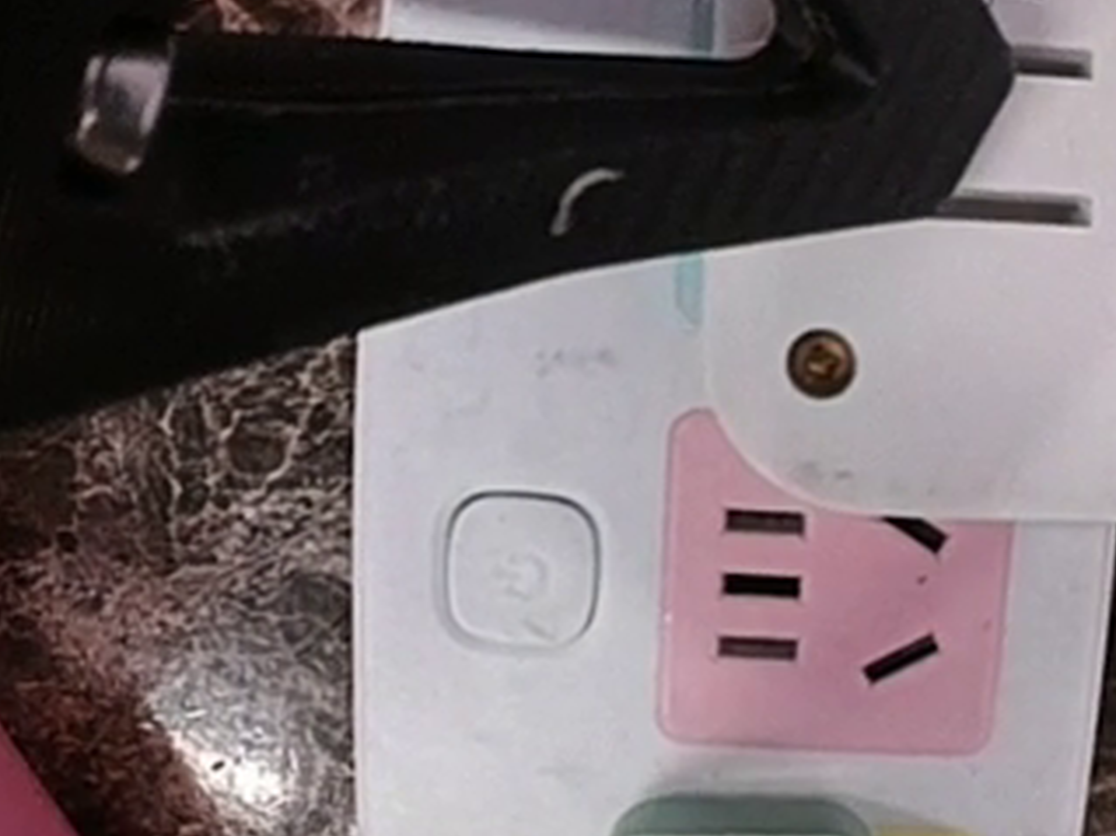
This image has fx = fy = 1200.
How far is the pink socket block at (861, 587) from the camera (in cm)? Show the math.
True size ≈ 3.3 cm
Edges: (667, 577), (1006, 595)
Size in the image = √((1006 - 667)² + (595 - 577)²) = 339 px
Distance = focal length × true size / size in the image = 1200 × 3.3 / 339 = 11.7 cm
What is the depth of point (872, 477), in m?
0.097
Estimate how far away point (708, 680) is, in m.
0.116
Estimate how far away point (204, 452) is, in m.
0.148
